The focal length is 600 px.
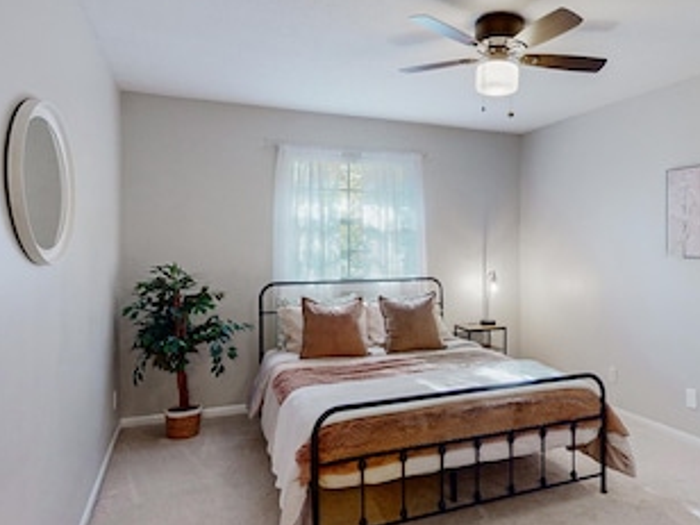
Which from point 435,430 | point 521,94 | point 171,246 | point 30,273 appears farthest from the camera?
point 171,246

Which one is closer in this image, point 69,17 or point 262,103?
point 69,17

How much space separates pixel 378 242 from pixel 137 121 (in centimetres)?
204

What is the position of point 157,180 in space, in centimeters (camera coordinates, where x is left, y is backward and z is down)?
(137, -508, -61)

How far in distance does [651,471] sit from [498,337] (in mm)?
2598

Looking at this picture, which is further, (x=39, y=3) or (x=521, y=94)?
(x=521, y=94)

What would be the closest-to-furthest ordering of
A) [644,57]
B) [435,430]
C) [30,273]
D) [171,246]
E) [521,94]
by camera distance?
[30,273] < [435,430] < [644,57] < [521,94] < [171,246]

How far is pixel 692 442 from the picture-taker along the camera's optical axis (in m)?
3.61

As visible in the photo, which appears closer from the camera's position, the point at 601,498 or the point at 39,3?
the point at 39,3

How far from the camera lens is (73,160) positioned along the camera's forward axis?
9.57 feet

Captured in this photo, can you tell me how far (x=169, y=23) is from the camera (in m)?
3.51

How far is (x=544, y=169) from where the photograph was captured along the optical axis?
17.7 ft

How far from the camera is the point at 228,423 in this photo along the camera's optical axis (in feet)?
16.2

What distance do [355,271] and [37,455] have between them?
3341 mm

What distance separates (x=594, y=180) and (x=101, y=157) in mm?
3474

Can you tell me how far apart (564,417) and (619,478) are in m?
0.67

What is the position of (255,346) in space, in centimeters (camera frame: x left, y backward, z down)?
(70, -527, 70)

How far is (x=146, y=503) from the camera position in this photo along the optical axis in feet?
11.5

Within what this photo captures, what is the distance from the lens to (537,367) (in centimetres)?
362

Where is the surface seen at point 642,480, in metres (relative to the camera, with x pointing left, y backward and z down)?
(-1.68, -3.15, 1.26)

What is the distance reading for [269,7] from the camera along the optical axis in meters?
3.16

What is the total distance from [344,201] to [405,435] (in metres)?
2.93

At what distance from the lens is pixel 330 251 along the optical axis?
5352mm
